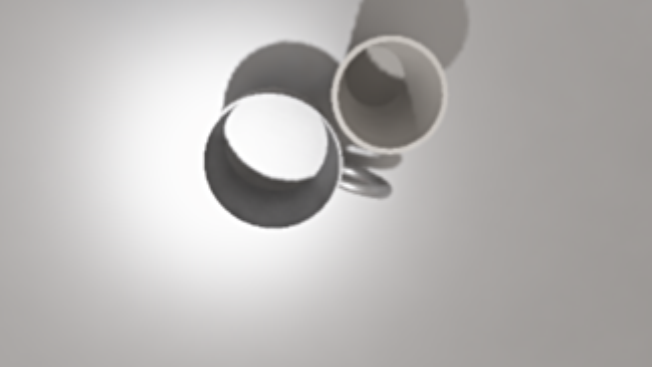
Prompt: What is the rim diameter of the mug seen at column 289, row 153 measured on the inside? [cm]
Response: 8.6

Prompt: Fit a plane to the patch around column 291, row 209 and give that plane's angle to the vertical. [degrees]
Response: 4

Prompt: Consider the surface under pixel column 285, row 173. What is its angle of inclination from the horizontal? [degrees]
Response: 0

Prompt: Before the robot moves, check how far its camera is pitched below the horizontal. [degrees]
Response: 75

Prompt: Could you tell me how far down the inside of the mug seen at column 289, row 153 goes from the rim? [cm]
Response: 7.1

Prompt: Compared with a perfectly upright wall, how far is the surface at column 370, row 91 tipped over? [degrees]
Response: 89

